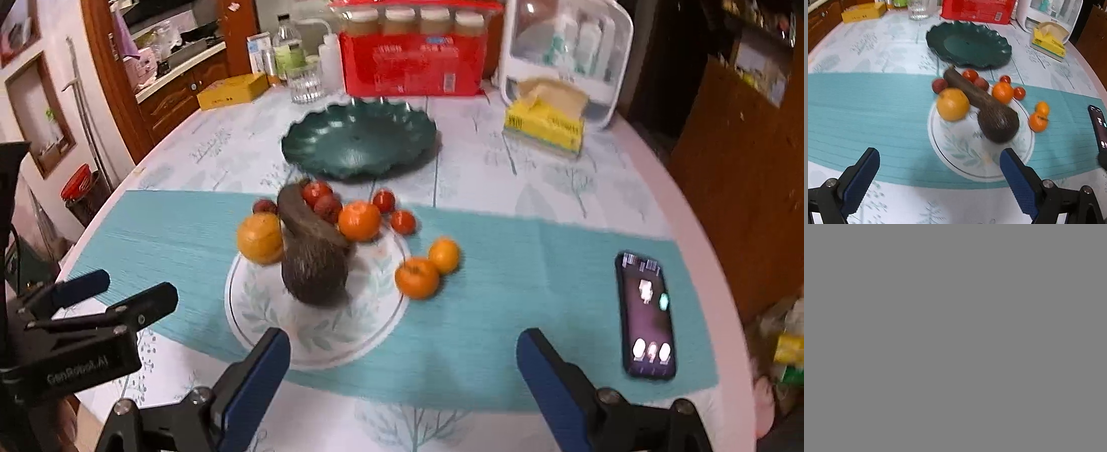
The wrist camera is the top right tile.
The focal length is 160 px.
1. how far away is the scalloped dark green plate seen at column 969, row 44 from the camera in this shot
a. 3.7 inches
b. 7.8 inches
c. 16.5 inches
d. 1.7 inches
c.
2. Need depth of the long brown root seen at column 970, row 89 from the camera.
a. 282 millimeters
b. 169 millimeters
a.
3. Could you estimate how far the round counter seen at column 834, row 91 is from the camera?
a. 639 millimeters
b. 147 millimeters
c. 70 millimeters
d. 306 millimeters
d.
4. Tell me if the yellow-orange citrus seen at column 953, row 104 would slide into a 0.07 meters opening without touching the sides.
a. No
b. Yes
b.
